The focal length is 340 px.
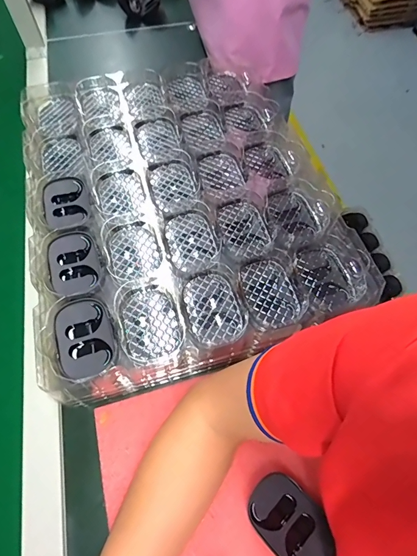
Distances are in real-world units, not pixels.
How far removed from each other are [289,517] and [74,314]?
30.2cm

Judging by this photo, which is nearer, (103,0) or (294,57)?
(294,57)

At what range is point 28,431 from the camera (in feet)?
1.27

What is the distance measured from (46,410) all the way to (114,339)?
0.12 m

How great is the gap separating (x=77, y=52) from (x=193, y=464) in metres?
0.85

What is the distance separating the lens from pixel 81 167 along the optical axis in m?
0.50

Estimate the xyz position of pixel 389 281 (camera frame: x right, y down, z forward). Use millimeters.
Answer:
(490, 9, 930)

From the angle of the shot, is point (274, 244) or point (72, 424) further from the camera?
point (274, 244)

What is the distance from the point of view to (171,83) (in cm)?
59.3

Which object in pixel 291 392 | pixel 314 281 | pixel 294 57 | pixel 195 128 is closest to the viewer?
pixel 291 392

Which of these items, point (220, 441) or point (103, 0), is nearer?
point (220, 441)

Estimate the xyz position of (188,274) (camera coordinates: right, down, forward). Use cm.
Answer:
(-2.5, -0.5, 42.8)

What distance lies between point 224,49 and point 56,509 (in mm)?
765

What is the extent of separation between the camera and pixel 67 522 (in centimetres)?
34.9

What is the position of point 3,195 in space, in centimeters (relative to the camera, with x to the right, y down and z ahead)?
(-36.7, -14.8, 61.6)

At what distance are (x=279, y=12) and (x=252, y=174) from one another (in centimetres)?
32.2

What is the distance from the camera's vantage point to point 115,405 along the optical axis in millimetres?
394

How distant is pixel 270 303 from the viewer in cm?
40.7

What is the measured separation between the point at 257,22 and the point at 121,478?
2.384 ft

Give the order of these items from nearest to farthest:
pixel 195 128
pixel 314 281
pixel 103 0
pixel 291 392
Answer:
pixel 291 392, pixel 314 281, pixel 195 128, pixel 103 0

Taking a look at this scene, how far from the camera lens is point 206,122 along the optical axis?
55.5 centimetres

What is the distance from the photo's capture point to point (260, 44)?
632mm

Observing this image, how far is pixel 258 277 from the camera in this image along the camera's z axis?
42.2 cm
